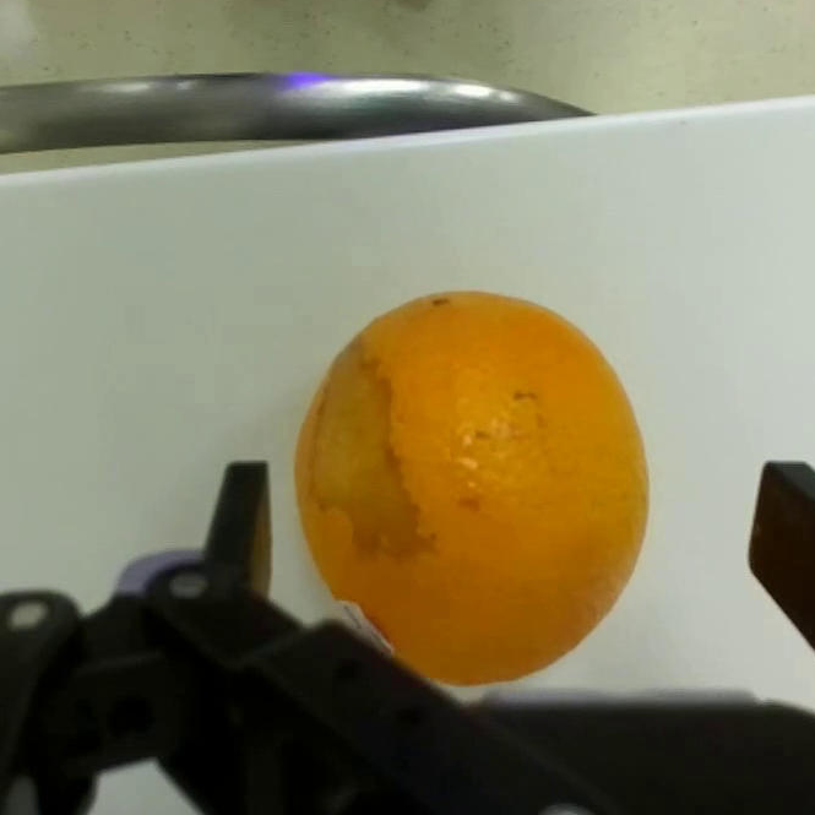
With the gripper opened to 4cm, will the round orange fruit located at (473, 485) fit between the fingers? No.
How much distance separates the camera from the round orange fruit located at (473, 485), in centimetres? About 17.9cm.
